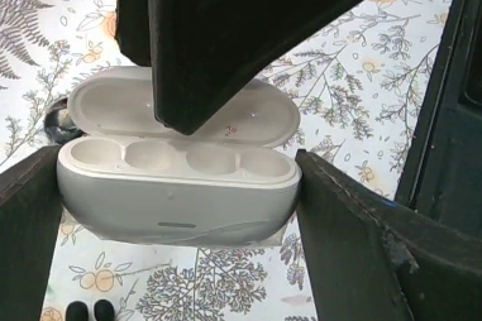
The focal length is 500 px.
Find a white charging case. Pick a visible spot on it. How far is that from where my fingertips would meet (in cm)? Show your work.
Where the fingertips would meet: pixel (180, 162), depth ≈ 14.9 cm
White charging case: pixel (139, 182), depth ≈ 12.6 cm
Ahead = object depth − fingertip depth = 12.6 − 14.9 = -2.3 cm
Right of the fingertips ≈ -1.0 cm
Down from the fingertips ≈ 0.2 cm
Total distance = √(ahead² + right² + down²) = √((-2.3)² + (-1.0)² + 0.2²) = 2.5 cm
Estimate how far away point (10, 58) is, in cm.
39.5
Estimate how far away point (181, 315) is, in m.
0.28
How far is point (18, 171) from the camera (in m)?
0.12
